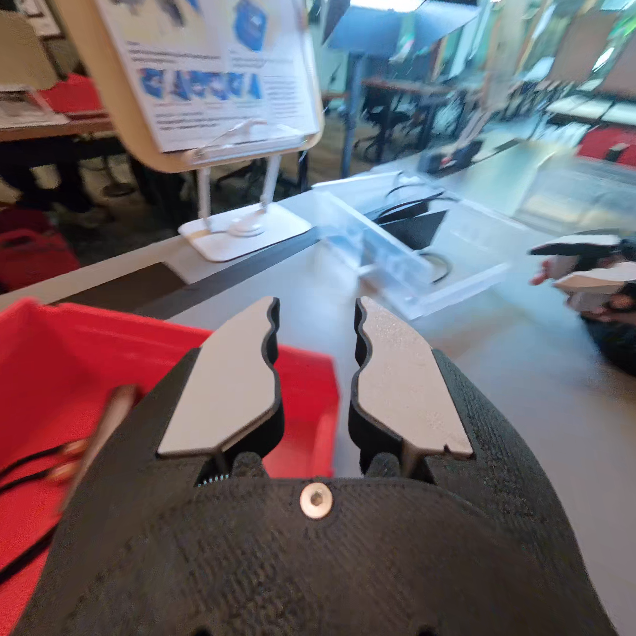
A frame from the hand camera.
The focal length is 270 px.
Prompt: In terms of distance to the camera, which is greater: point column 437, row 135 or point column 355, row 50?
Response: point column 437, row 135

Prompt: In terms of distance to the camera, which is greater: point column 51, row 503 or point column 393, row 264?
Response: point column 393, row 264

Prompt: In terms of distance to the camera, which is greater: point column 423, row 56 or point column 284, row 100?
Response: point column 423, row 56

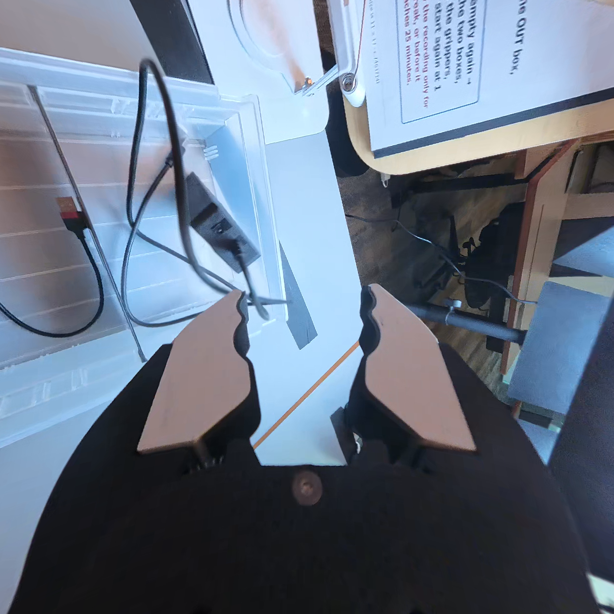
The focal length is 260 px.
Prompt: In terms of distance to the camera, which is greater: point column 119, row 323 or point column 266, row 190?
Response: point column 119, row 323

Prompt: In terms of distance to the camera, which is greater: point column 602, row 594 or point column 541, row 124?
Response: point column 541, row 124

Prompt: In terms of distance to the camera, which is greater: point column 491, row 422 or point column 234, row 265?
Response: point column 234, row 265

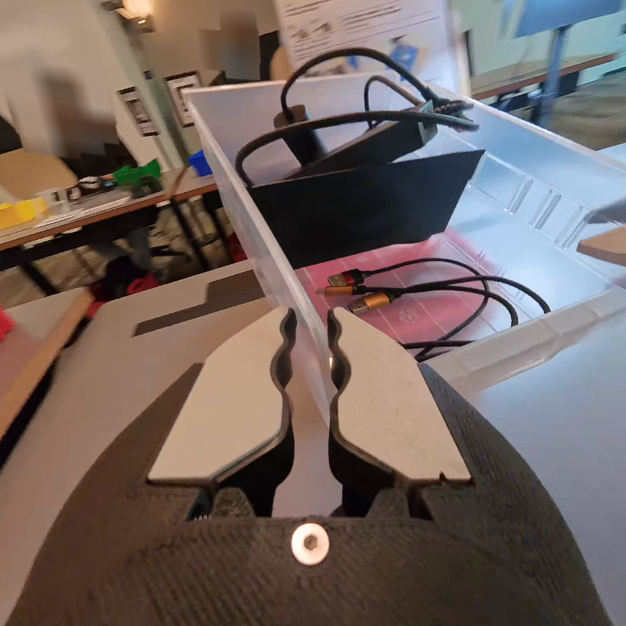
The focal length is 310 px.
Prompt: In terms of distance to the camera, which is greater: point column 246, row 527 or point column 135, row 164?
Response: point column 135, row 164

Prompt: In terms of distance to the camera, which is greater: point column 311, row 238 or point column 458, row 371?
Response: point column 311, row 238

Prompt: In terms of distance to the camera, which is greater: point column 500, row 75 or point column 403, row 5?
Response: point column 500, row 75

